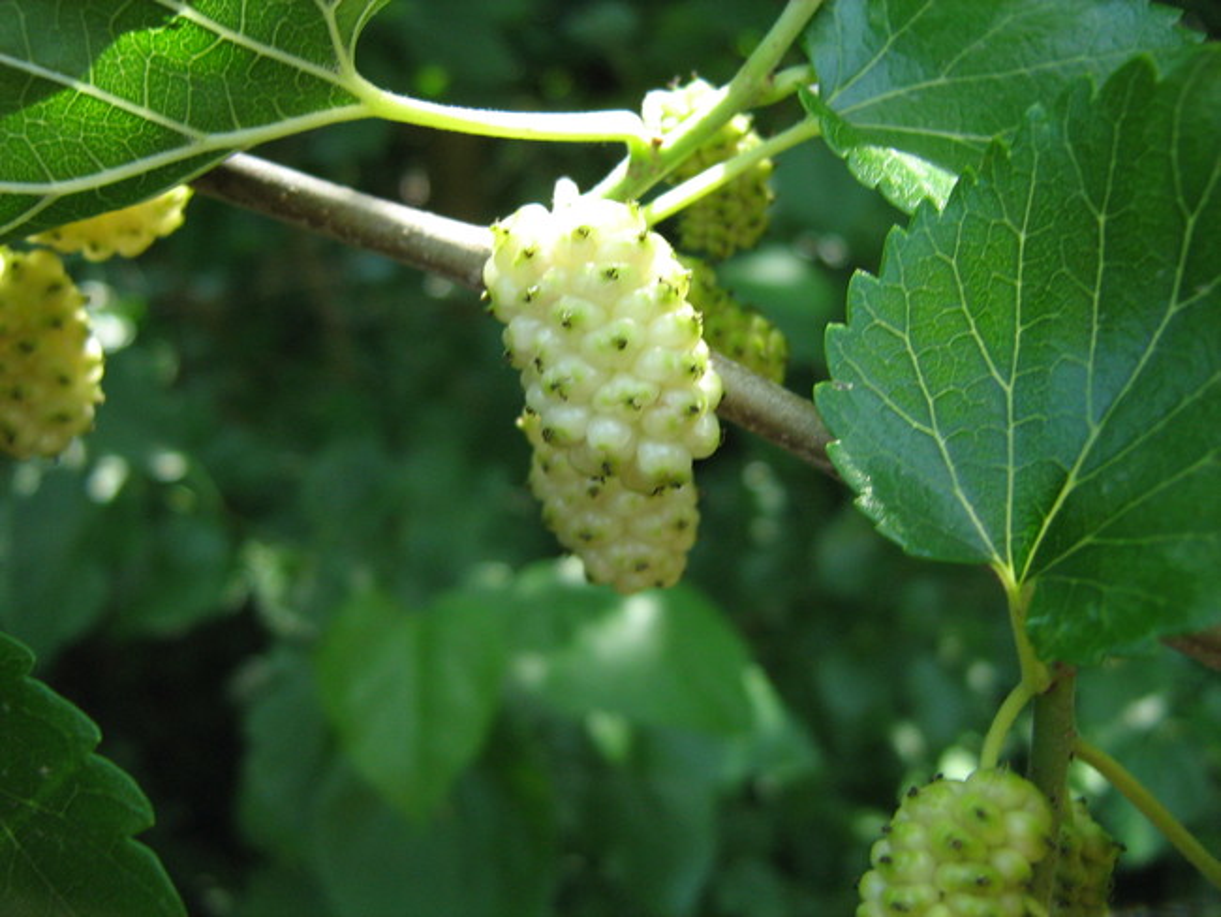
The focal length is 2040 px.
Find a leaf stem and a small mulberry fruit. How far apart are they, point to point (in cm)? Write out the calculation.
Leaf stem: at (502, 121), depth: about 16.8 cm
Small mulberry fruit: at (733, 198), depth: about 19.0 cm
Offset across the image: about 2.1 cm
Depth offset = 19.0 - 16.8 = 2.2 cm
Distance = sqrt(offset across the image^2 + depth offset^2) = sqrt(2.1^2 + 2.2^2) = 3.0 cm
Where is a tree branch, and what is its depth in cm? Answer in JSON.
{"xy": [468, 262], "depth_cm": 17.4}
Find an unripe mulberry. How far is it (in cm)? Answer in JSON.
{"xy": [603, 341], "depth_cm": 15.8}
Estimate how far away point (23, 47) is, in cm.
15.8
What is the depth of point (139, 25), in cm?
16.1
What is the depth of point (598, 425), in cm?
15.8
